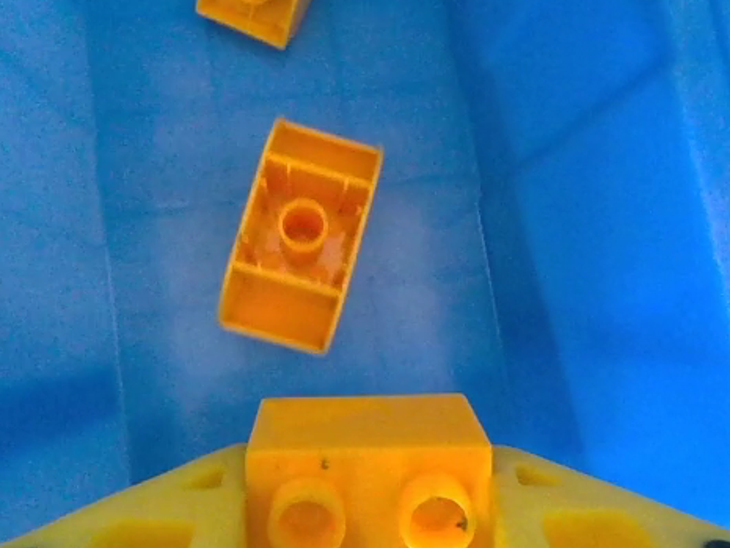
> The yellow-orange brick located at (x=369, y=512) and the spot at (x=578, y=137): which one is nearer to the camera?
The yellow-orange brick located at (x=369, y=512), it seems.
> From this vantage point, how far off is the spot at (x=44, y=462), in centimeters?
The spot at (x=44, y=462) sits about 13.9 centimeters away.
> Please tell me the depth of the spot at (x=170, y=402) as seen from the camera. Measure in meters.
The spot at (x=170, y=402) sits about 0.196 meters away.
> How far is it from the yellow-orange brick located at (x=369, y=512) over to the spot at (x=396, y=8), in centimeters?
I'd say 18.4 centimeters.
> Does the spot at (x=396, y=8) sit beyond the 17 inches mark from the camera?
no
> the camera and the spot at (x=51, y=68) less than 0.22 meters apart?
yes
